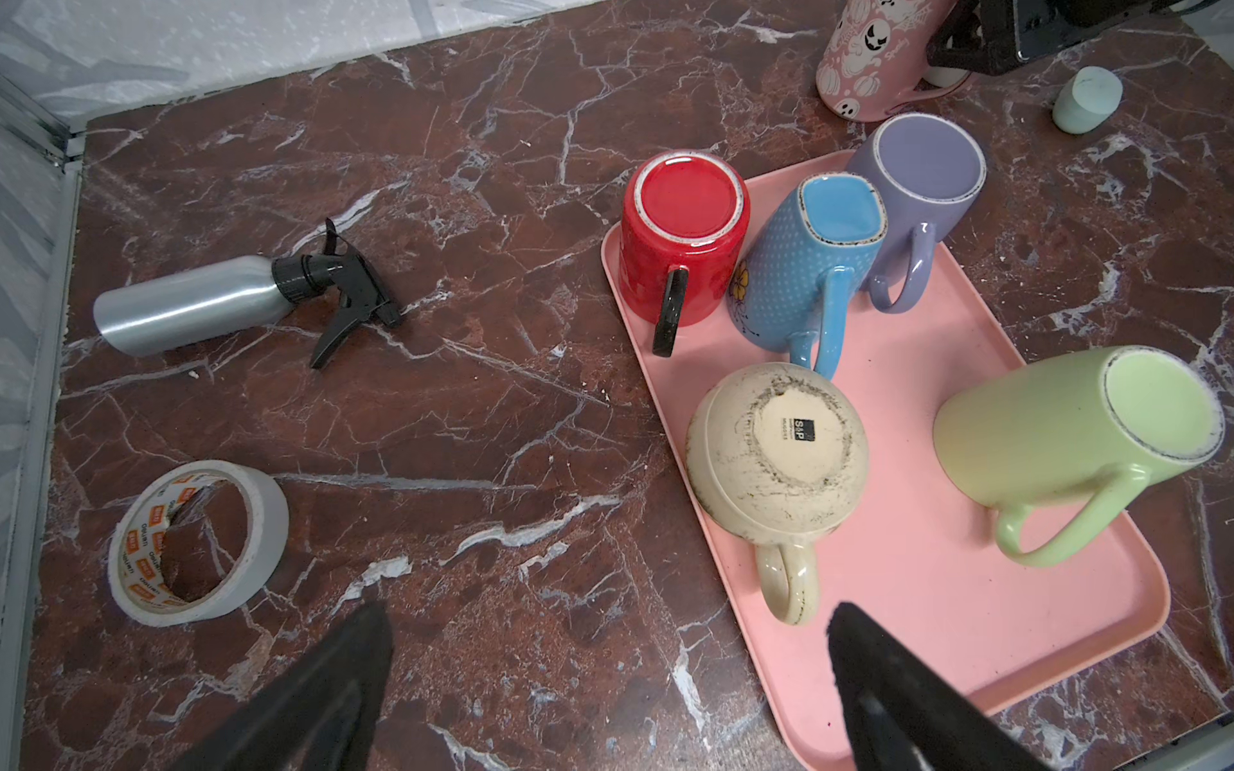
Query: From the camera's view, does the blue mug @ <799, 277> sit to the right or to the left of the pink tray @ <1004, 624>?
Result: Left.
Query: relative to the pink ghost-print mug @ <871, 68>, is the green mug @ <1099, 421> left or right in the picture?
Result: Right.
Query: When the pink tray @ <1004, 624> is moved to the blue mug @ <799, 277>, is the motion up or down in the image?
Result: Up.
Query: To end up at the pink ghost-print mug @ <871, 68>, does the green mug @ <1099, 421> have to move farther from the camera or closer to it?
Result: Farther.
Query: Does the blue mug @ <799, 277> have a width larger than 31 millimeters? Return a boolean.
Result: True
